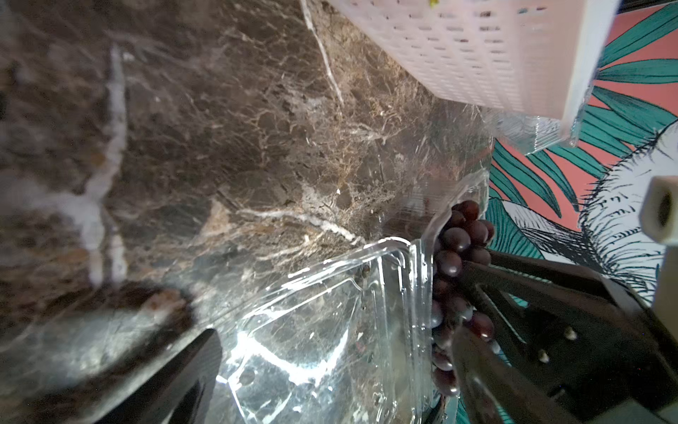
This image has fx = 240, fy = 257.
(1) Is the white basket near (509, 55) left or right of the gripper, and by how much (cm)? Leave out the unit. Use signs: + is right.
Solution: 7.6
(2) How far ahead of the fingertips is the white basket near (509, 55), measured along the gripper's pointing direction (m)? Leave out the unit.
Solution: 0.056
